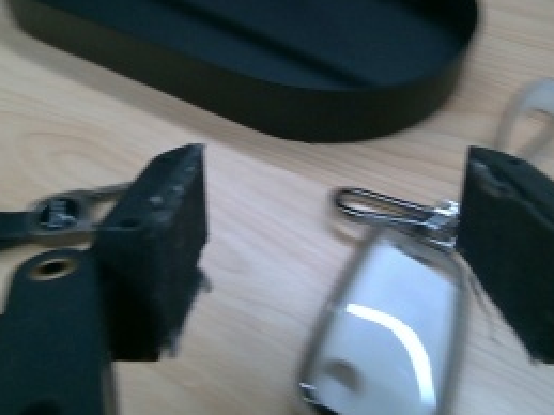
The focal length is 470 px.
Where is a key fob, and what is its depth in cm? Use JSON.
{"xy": [381, 358], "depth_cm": 12.9}
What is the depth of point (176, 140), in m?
0.207
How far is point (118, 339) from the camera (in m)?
0.072
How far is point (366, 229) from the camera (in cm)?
17.4
